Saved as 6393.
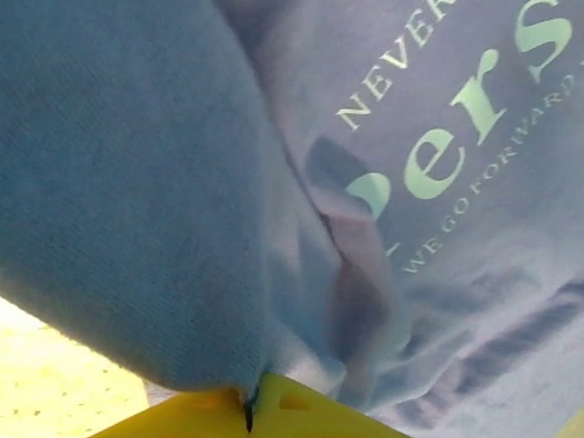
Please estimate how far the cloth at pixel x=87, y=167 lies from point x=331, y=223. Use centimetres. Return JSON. {"result_cm": 9.6}
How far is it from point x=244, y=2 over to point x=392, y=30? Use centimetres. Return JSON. {"result_cm": 4.9}
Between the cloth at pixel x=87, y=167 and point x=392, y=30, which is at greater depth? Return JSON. {"result": "point x=392, y=30"}
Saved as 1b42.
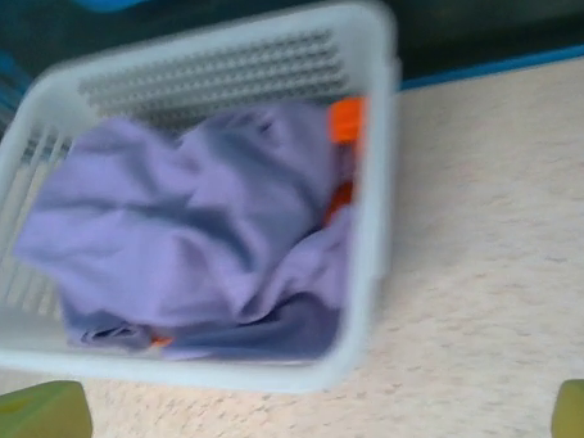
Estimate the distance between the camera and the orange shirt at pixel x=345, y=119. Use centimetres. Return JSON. {"result_cm": 35.2}
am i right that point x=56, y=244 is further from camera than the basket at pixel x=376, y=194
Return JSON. {"result": true}
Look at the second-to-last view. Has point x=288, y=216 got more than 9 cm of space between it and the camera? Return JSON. {"result": true}
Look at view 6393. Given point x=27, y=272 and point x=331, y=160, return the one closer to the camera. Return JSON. {"result": "point x=27, y=272"}
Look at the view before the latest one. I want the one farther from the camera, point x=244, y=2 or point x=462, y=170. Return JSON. {"result": "point x=462, y=170"}
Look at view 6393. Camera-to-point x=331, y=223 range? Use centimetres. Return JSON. {"result_cm": 17.4}
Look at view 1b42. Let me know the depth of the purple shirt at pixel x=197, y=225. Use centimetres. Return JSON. {"result_cm": 31.0}
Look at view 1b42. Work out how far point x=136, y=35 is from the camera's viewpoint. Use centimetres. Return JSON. {"result_cm": 43.2}
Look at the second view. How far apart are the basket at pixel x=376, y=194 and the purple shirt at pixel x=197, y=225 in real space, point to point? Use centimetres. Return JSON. {"result_cm": 11.2}
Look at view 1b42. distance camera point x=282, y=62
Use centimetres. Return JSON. {"result_cm": 39.5}
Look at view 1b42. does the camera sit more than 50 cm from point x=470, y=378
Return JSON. {"result": false}
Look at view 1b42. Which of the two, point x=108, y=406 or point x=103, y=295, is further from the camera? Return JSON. {"result": "point x=108, y=406"}
